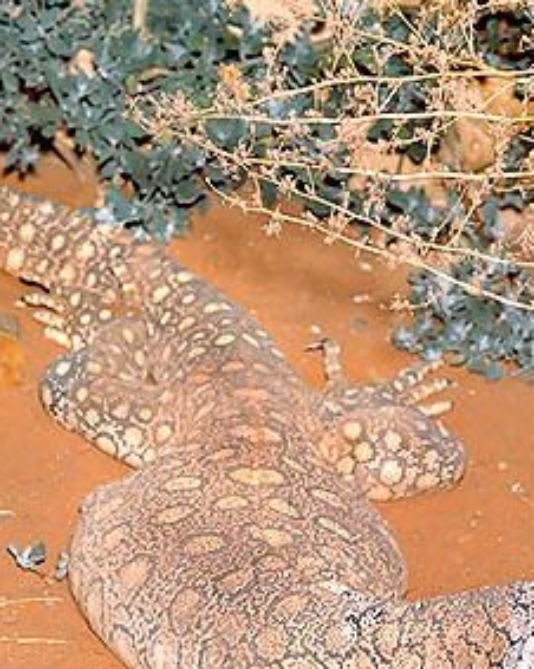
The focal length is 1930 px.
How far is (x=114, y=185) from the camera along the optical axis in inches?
326

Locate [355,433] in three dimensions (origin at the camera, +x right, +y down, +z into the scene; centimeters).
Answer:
(32, 36, 691)

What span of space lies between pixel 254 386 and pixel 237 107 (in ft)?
3.62

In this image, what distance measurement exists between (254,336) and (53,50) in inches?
75.5

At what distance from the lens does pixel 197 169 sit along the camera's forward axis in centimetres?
828

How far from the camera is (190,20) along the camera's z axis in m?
8.26

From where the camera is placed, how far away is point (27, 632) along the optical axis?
616cm

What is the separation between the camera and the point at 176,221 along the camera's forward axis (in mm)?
8248

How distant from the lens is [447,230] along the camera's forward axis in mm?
7908

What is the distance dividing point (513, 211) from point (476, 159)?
331mm

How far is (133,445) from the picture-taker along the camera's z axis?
23.1 feet

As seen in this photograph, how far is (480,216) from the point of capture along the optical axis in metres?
7.82

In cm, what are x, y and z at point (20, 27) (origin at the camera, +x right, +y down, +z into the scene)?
(-107, -133, 847)

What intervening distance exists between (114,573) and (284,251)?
2492 millimetres

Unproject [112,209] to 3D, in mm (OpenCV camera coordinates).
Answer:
(-649, -525, 8153)

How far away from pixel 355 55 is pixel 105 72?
45.3 inches

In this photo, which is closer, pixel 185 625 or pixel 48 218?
pixel 185 625

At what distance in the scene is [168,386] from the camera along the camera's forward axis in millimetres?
7086

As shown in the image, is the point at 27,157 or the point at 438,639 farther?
the point at 27,157

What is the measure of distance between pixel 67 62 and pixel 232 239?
111 centimetres
